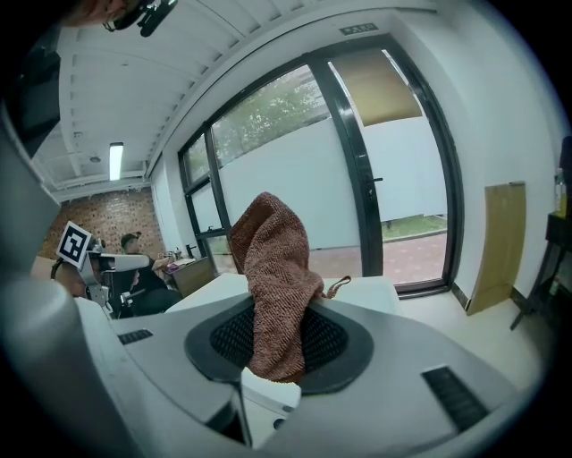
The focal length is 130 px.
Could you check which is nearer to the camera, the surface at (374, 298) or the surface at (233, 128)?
surface at (374, 298)
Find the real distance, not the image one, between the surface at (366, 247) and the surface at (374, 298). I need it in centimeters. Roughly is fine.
58
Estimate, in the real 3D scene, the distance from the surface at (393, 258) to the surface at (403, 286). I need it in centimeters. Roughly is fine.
30
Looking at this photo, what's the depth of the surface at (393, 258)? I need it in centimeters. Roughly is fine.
103
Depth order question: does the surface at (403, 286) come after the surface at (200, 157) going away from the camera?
Nope.
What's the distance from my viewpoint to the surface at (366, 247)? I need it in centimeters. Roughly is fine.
107
